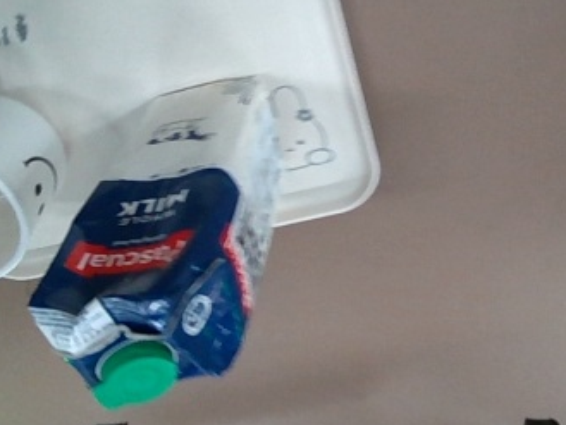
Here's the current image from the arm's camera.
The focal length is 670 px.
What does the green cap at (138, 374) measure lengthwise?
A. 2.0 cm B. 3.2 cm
B
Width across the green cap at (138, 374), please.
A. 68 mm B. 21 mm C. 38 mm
B
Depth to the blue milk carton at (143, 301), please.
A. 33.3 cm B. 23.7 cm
B
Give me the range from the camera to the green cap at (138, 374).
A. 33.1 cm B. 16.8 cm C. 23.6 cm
C
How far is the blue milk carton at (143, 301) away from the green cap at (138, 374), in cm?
2.6 cm
